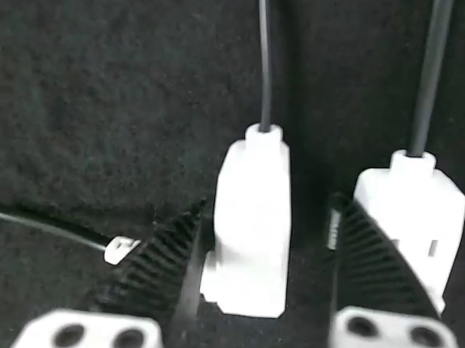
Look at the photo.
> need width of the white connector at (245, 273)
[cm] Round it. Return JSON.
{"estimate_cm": 2}
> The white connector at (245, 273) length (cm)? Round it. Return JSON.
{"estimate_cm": 6}
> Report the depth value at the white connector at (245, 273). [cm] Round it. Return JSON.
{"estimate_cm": 11}
